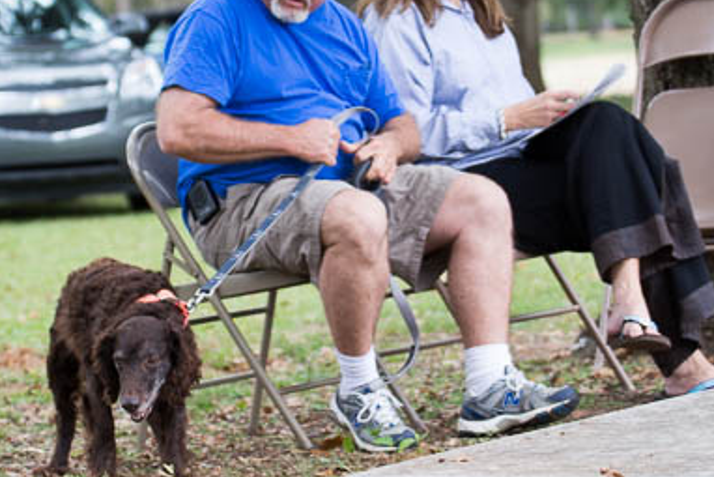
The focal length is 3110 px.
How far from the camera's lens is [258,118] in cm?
922

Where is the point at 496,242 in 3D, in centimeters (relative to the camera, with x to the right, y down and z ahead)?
(41, 1, 913)

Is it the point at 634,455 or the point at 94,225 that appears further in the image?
the point at 94,225

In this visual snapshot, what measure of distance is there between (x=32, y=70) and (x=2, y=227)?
4.14 ft

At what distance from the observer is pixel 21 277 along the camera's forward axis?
1788cm

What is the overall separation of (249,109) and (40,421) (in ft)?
6.69

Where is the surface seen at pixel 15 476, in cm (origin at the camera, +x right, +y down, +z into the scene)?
(-100, 70, 911)

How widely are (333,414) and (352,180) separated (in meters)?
0.77

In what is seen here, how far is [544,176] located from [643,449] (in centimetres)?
221

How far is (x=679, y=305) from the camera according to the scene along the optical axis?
31.3 ft

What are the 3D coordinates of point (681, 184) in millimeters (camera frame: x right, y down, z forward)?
(986, -165, 9477)

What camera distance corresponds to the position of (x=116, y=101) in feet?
77.7

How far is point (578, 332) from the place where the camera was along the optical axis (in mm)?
13026

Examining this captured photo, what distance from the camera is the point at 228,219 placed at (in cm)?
920

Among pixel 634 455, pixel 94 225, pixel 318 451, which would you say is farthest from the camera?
pixel 94 225

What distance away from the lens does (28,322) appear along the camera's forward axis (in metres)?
14.8

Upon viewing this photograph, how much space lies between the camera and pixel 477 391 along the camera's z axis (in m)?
9.10

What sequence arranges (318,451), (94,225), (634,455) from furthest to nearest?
(94,225) > (318,451) > (634,455)

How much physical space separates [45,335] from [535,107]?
493 centimetres

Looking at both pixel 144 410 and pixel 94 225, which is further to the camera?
pixel 94 225

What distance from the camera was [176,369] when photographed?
8234mm

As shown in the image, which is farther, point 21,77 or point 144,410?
point 21,77

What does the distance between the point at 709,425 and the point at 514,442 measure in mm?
538
